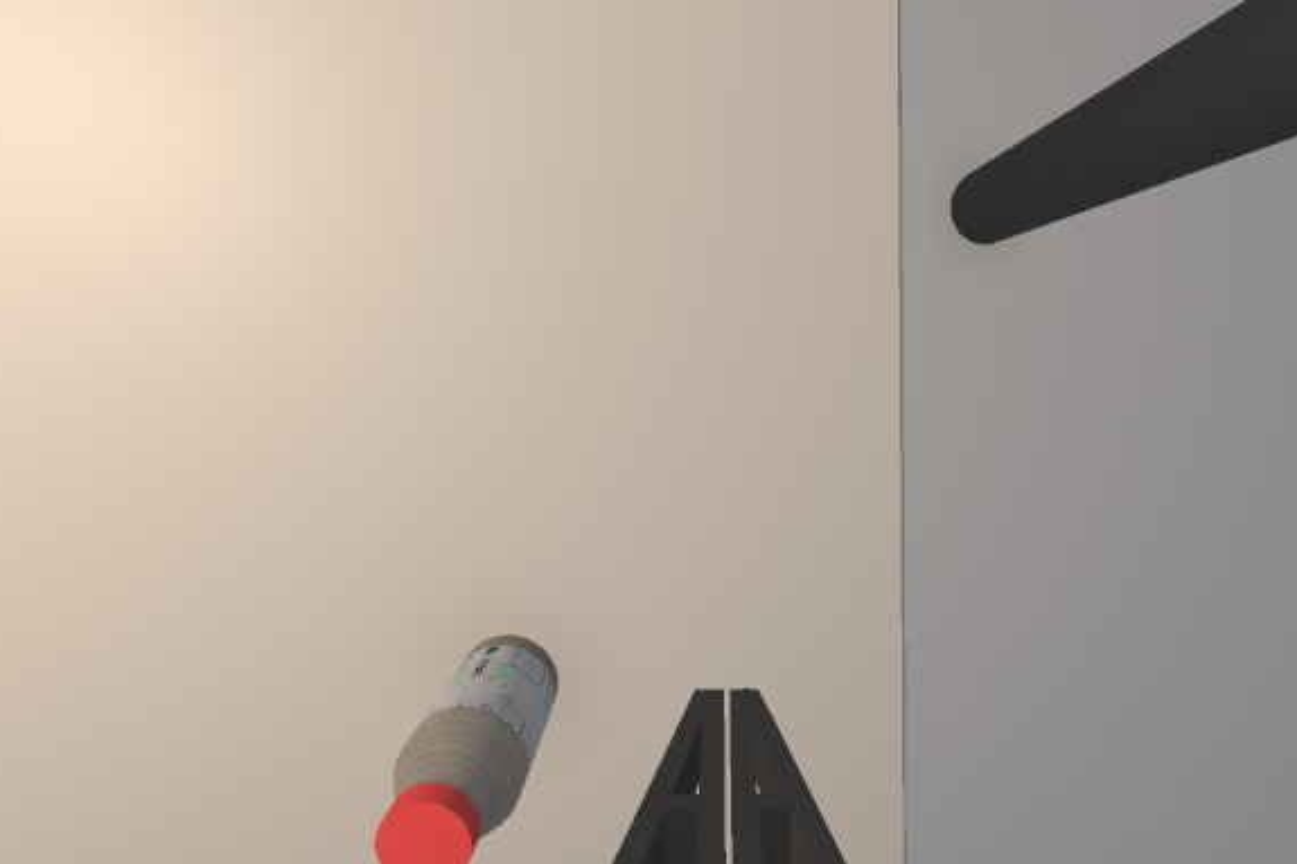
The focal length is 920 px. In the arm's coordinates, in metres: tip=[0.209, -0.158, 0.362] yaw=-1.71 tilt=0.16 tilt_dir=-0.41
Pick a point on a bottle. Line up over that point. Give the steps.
Bottle: pixel (468, 761)
Going straight down, the gripper lands at: (696, 467)
Error right in the picture ~ -0.080 m
Error up in the picture ~ -0.084 m
Picture right, in the arm's axes = (cos(yaw), sin(yaw)) = (cos(-1.71), sin(-1.71)) = (-0.139, -0.990)
Picture up, in the arm's axes = (-sin(yaw), cos(yaw)) = (0.990, -0.139)
Move = error right * picture right + error up * picture up = -0.080 * (-0.139, -0.990) + (-0.084) * (0.990, -0.139) = (-0.072, 0.091) m
Goal = tip + move = (0.209, -0.158) + (-0.072, 0.091) = (0.137, -0.067) m
Length of the move = sqrt((-0.072)**2 + 0.091**2) = 0.116 m
Lined up before the move (within 0.02 m)? 0.116 >= 0.02, so no
